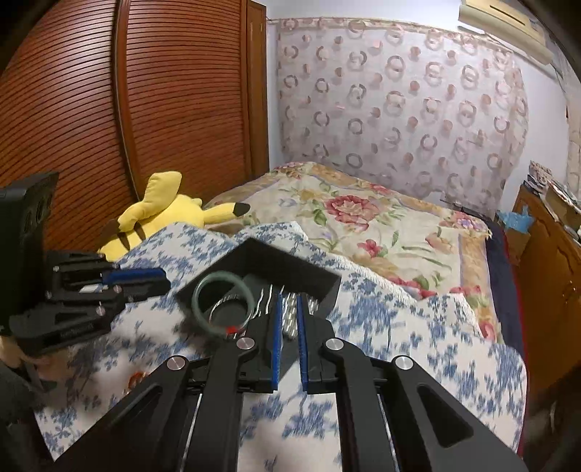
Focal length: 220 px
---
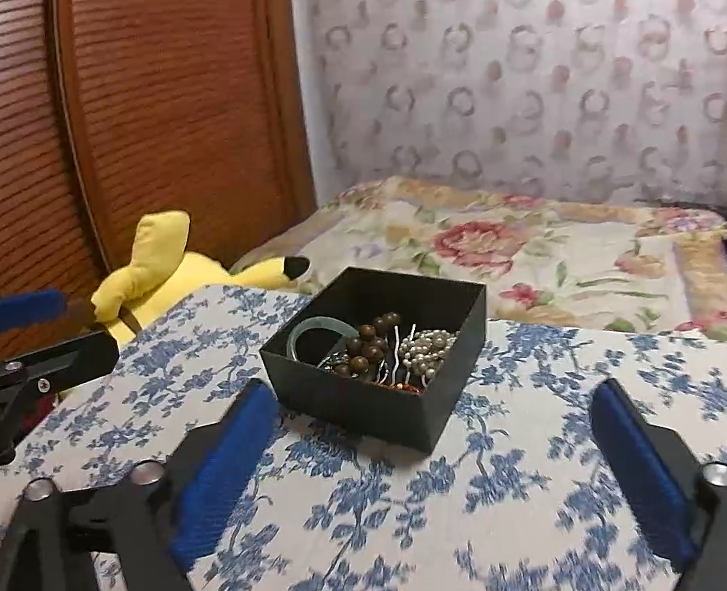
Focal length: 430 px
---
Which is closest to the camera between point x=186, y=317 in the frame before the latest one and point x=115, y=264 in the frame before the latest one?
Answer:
point x=115, y=264 in the frame before the latest one
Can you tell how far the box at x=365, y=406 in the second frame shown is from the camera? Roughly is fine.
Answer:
27 cm
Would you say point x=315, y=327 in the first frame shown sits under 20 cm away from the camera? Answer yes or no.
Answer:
yes
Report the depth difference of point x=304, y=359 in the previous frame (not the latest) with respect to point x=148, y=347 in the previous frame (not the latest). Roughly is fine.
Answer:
-13 cm
